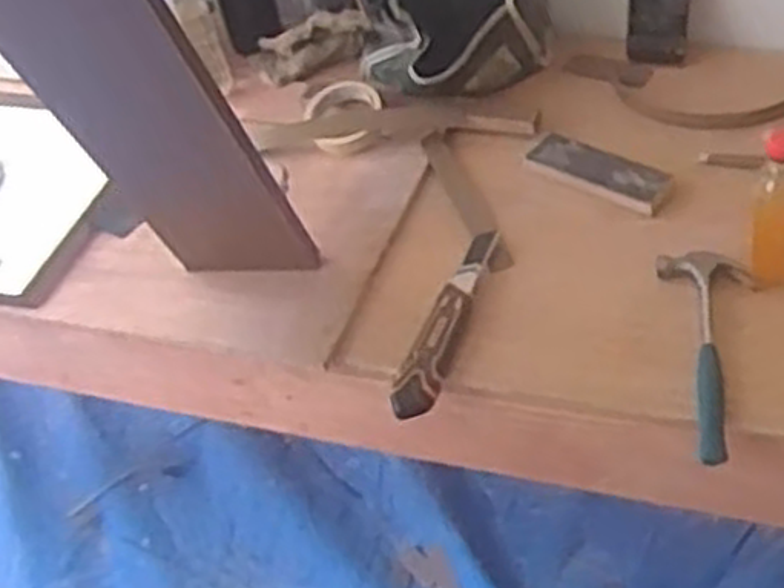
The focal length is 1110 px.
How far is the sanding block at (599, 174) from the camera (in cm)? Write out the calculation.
Opposite edges: (533, 143), (668, 200)
True size ≈ 17.0 cm
Size in the image = √((668 - 533)² + (200 - 143)²) = 147 px
Depth = focal length × true size / size in the image = 1110 × 17.0 / 147 = 128.4 cm
